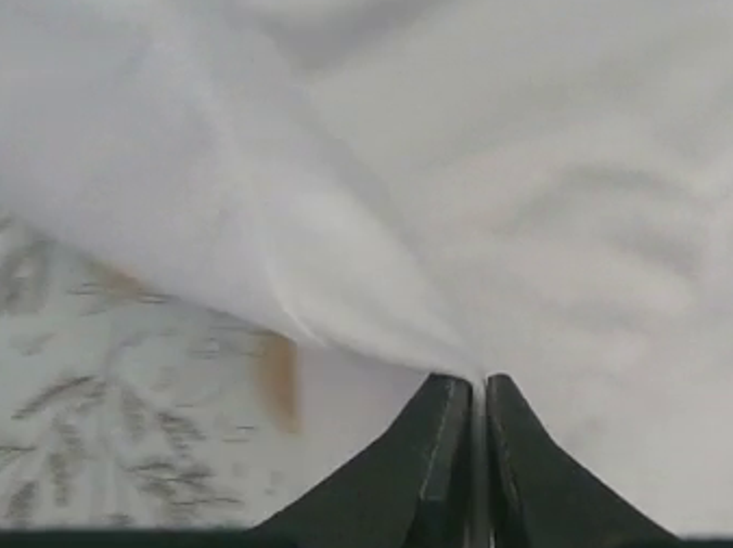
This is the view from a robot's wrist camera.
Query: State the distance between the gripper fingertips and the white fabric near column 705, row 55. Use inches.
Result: About 6.7 inches.
